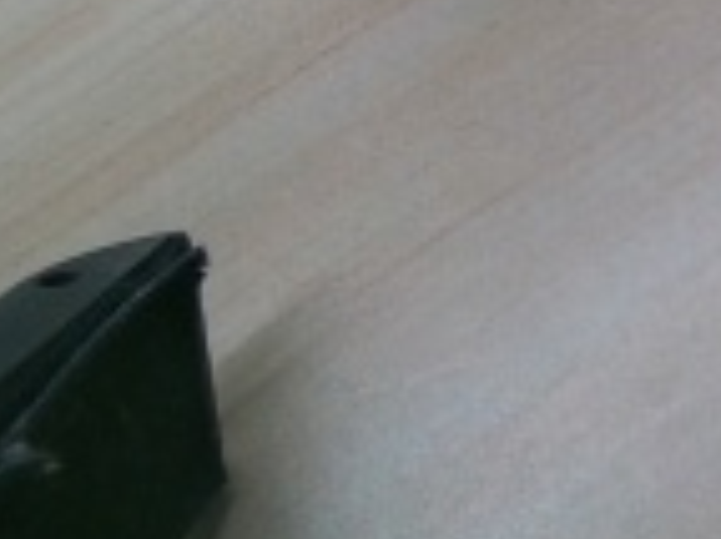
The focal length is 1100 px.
Depth of the surface at <254, 395> from the viewer, in mm?
=> 107 millimeters from the camera.
Measure the surface at <718, 425> to the surface at <32, 229>, straight line. Measure in mm.
=> Around 70 millimeters.
is the camera less than 60 millimeters away from the surface at <299, 506>
Write 1 for yes and 0 for no.
=> 0
How much is the distance from the surface at <657, 62> to the surface at <294, 340>, in mm?
=> ~46 millimeters
Is the surface at <466, 440> less than 180 millimeters out from the lens? Write 1 for yes and 0 for no.
=> 1
which one is more distant the surface at <718, 425> or the surface at <32, 229>
=> the surface at <32, 229>
Along the viewing direction, how far away is the surface at <294, 340>, in mm?
=> The camera is 109 millimeters from the surface at <294, 340>.
